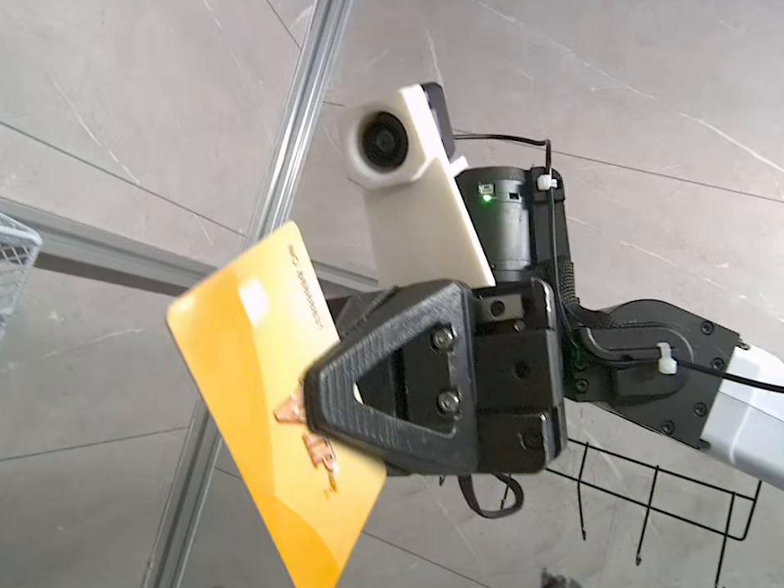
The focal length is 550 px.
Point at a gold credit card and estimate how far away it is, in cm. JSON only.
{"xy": [254, 330], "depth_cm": 13.5}
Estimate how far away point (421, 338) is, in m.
0.194
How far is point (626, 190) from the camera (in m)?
0.671
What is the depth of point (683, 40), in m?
0.673
